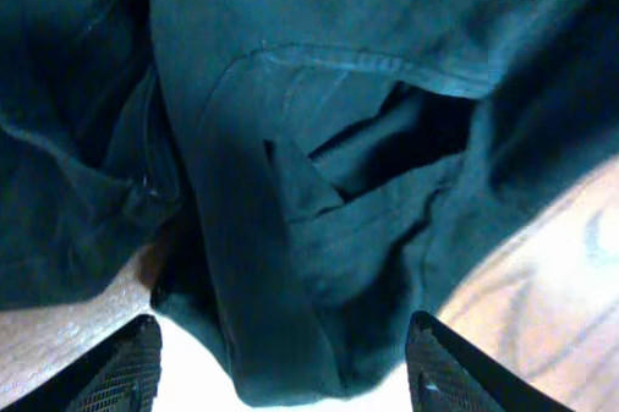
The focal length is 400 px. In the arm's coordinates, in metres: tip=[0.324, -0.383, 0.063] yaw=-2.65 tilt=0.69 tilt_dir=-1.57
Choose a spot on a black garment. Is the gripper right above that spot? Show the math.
Black garment: at (399, 102)
Spot straight below the gripper: (226, 308)
Error right in the image: about 0.086 m
Error up in the image: about 0.091 m
Image right, in the arm's axes = (cos(yaw), sin(yaw)) = (cos(-2.65), sin(-2.65)) = (-0.882, -0.472)
Image up, in the arm's axes = (-sin(yaw), cos(yaw)) = (0.472, -0.882)
Move = error right * image right + error up * image up = 0.086 * (-0.882, -0.472) + 0.091 * (0.472, -0.882) = (-0.033, -0.121) m
Goal = tip + move = (0.324, -0.383) + (-0.033, -0.121) = (0.291, -0.504) m
Length of the move = sqrt((-0.033)^2 + (-0.121)^2) = 0.125 m
Lined up (within 0.02 m)? 0.125 >= 0.02, so no
